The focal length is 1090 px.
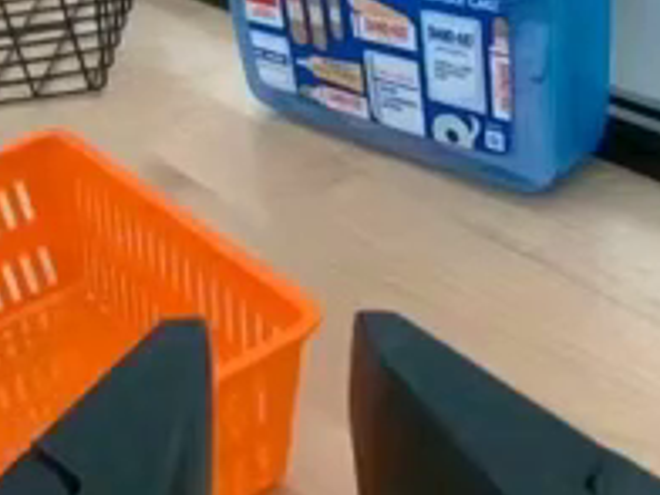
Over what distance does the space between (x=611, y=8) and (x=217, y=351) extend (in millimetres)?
179

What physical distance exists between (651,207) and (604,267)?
0.128 ft

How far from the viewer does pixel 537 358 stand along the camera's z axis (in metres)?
0.325

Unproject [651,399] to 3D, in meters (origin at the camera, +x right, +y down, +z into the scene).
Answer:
(0.083, 0.040, 0.306)

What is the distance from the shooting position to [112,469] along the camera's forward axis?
71 millimetres

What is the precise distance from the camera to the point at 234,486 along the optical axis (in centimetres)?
27.3

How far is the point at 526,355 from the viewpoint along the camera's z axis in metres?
0.326

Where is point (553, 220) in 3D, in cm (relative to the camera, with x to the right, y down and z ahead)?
(7.4, -1.0, 38.3)

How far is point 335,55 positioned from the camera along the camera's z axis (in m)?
0.419

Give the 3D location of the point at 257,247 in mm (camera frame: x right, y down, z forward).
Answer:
(-27, 0, 388)

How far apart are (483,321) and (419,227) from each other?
5.7 centimetres

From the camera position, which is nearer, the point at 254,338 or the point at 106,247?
the point at 254,338

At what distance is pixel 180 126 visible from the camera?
0.475 m

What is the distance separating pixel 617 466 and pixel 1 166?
0.302m

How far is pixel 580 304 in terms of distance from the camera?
343mm

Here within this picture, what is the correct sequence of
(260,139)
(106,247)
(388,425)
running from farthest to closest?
(260,139) → (106,247) → (388,425)

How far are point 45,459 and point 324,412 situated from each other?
24.5cm

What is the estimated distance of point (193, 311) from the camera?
317 mm

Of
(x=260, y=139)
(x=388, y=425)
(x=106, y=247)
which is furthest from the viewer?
(x=260, y=139)

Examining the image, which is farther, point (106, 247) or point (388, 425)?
point (106, 247)

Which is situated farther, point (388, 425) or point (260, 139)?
point (260, 139)

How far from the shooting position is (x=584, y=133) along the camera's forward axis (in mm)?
389

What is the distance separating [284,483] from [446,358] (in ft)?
0.674
